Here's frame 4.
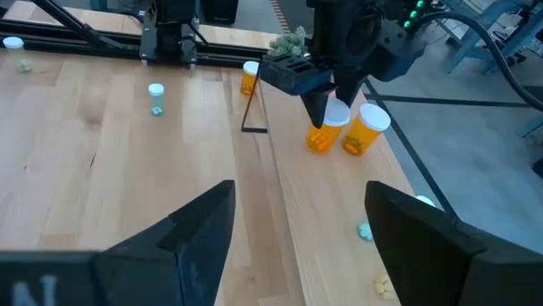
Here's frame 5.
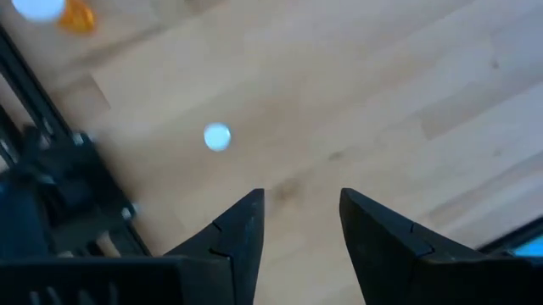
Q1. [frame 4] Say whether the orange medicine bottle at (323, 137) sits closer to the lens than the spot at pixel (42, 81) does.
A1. yes

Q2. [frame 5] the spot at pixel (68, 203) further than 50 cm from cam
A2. no

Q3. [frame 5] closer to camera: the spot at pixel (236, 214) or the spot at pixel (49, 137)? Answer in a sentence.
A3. The spot at pixel (236, 214) is closer to the camera.

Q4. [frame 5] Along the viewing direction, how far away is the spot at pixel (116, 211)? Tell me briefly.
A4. Depth: 33.5 cm.

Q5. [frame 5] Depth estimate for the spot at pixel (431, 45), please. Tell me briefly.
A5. Estimated at 35.8 cm.

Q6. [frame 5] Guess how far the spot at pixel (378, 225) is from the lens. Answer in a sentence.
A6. Its depth is about 7.2 cm.

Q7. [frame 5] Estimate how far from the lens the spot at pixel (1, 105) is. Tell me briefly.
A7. About 32.8 cm.

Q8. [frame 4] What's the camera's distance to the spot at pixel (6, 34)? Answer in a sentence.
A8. It's 57.8 cm away.

